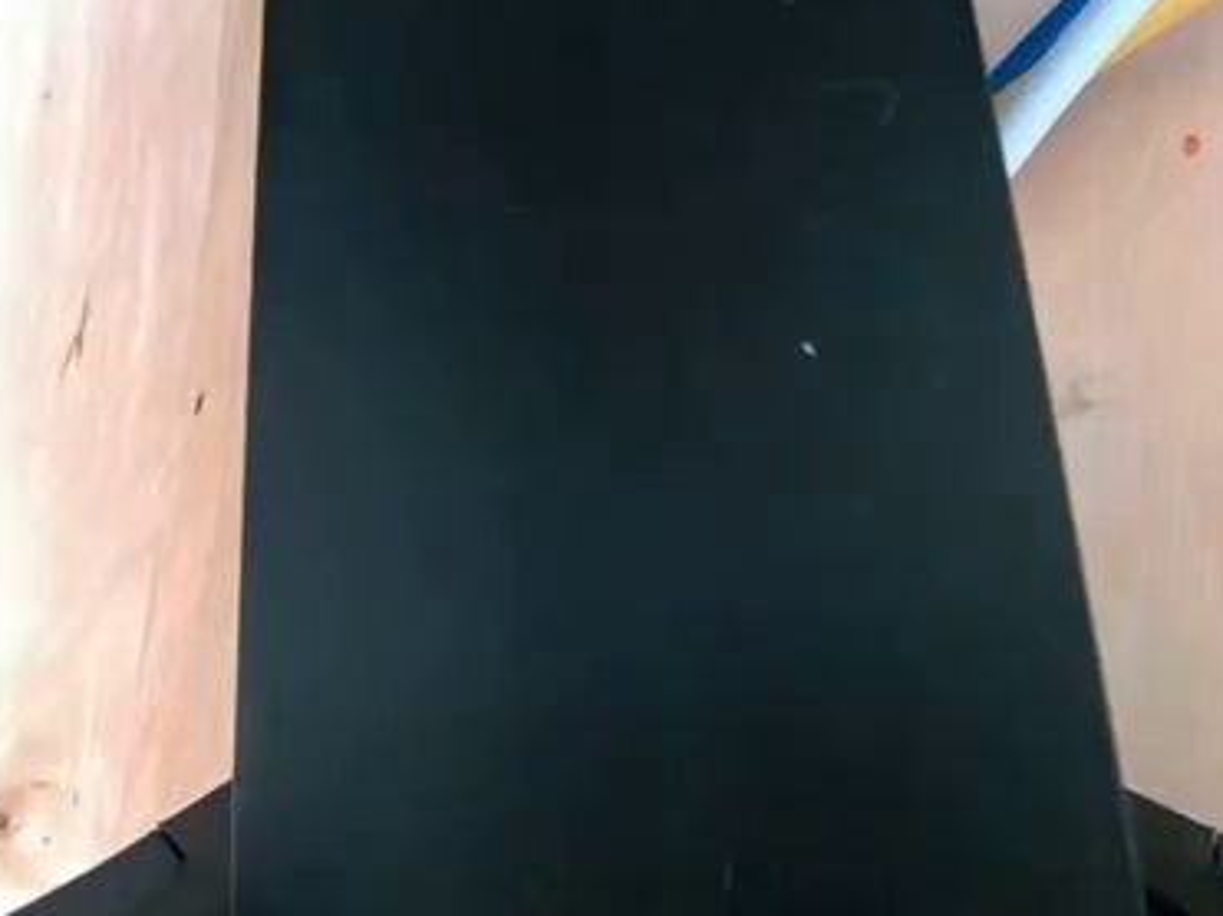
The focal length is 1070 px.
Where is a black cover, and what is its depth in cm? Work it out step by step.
Location: (670, 673)
Endpoints: (252, 466), (1059, 466)
Apparent span = 1059 − 252 = 807 px
Actual span ≈ 5.2 cm
Distance from the camera = focal length × actual span / apparent span = 1070 × 5.2 / 807 = 6.9 cm
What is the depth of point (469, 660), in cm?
6.6
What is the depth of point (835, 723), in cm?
6.4
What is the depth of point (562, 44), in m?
0.077
